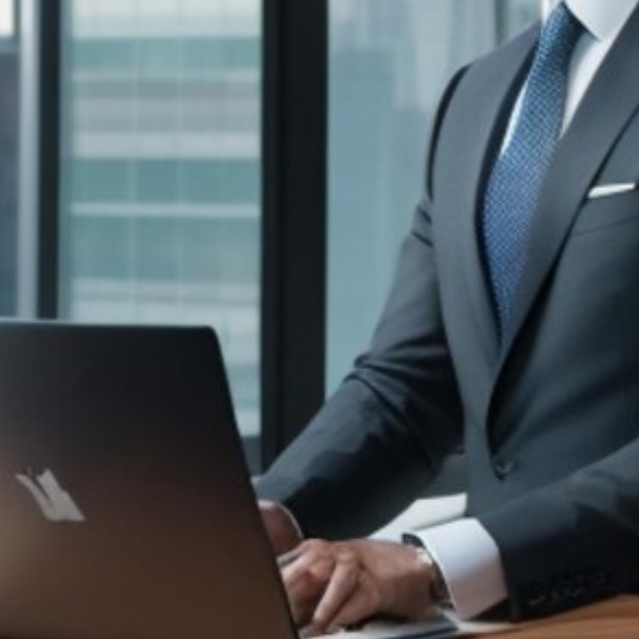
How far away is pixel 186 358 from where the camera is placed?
1.55 m

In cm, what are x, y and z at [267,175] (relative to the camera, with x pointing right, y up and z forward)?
(-9, 24, 433)

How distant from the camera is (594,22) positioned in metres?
2.21

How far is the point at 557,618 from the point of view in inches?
71.7

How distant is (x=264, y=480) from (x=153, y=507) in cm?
60

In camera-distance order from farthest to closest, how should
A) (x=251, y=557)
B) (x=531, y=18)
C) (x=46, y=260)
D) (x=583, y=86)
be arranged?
(x=531, y=18)
(x=46, y=260)
(x=583, y=86)
(x=251, y=557)

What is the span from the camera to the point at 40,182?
13.0 ft

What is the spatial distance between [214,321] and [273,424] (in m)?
0.21

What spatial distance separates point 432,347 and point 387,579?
2.07 ft

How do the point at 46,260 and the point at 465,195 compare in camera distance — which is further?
the point at 46,260

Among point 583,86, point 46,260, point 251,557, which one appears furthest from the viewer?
point 46,260

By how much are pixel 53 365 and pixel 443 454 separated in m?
0.83

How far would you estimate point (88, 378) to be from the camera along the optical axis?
5.28 feet

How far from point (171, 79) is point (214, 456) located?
270 cm

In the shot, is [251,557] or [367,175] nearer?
[251,557]

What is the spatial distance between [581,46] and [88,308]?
1.97 meters

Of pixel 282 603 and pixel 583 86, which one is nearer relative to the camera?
pixel 282 603

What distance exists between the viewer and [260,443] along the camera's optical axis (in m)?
4.37

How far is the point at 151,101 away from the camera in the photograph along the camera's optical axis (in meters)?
4.18

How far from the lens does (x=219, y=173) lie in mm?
4302

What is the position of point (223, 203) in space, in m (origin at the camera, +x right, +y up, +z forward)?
(-0.16, 0.20, 4.30)

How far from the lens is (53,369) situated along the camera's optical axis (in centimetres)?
163

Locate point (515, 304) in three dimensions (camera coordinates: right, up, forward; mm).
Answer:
(164, 13, 2126)
